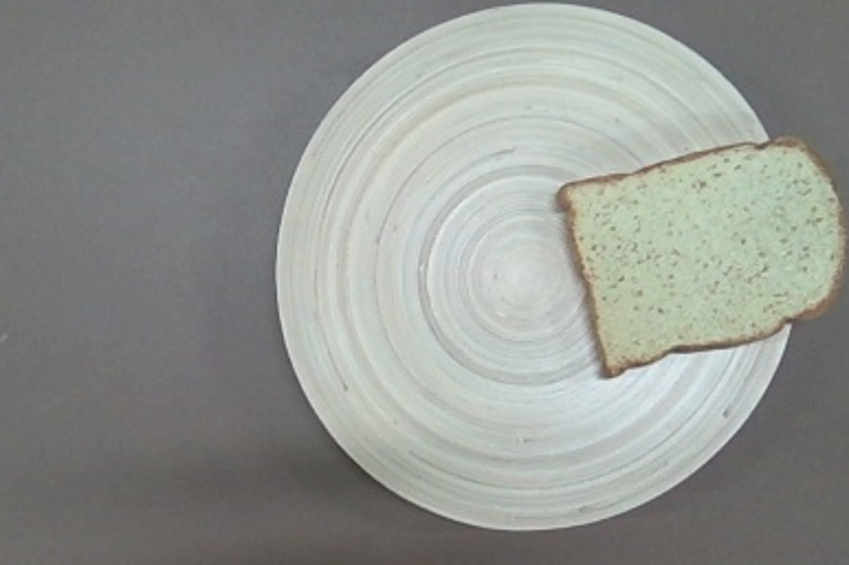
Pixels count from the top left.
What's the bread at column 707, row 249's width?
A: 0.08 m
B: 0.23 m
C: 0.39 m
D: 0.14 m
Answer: D
